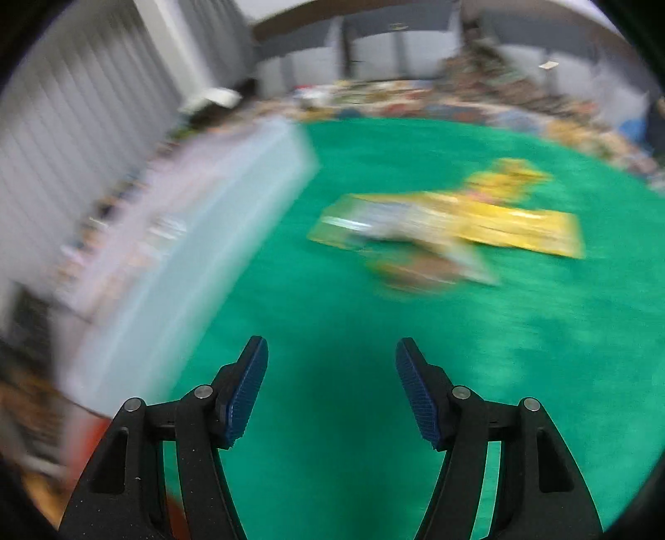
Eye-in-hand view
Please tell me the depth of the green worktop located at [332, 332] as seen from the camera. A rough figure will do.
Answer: 0.21 meters.
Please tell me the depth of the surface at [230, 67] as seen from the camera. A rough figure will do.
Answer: 1.23 meters.
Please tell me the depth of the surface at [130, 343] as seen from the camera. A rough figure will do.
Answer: 0.21 meters.
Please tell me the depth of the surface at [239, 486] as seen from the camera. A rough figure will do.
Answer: 0.15 meters.
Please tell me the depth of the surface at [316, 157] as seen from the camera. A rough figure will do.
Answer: 0.40 meters.
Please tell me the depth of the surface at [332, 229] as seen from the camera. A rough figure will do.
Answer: 0.28 meters.
